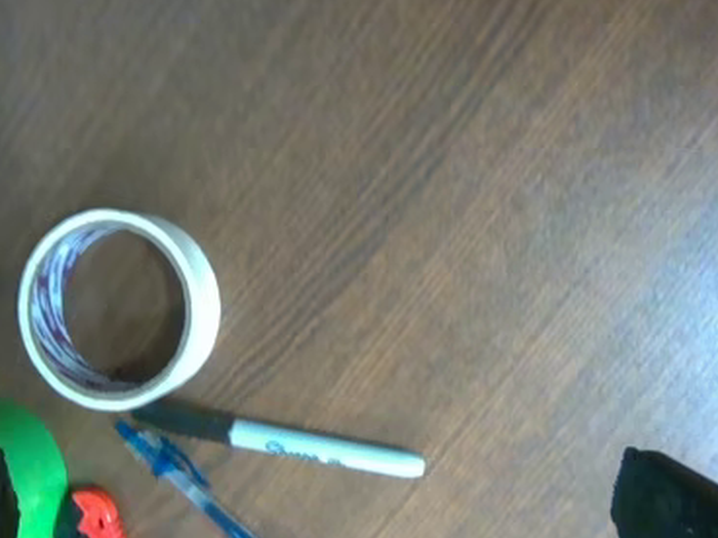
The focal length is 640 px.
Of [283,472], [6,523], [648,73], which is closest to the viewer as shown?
[6,523]

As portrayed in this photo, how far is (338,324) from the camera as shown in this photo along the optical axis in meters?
0.290

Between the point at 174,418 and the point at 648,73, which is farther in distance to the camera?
the point at 174,418

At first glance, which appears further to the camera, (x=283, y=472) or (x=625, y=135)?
(x=283, y=472)

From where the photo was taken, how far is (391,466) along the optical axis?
284 mm

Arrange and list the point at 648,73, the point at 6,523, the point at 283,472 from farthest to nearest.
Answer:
the point at 283,472 > the point at 648,73 > the point at 6,523

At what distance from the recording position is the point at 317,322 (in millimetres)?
291

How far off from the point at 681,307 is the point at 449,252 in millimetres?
97

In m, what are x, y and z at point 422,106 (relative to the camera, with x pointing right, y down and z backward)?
(0.028, -0.073, -0.282)

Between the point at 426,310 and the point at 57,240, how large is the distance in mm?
171

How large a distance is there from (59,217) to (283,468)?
0.543 ft

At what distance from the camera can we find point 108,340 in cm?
30.5

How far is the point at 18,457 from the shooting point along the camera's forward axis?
0.944 feet

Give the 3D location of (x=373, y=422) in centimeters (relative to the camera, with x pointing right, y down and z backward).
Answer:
(0.6, 6.9, -28.9)

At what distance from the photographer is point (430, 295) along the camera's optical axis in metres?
0.284

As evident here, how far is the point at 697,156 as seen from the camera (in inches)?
10.53

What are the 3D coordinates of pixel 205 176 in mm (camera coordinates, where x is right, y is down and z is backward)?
(-73, -44, -296)

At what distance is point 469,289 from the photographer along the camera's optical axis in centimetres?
28.1

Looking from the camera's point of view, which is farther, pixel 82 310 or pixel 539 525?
pixel 82 310

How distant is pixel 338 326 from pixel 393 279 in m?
0.033

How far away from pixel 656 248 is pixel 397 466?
5.69 inches

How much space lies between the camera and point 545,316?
27.7cm
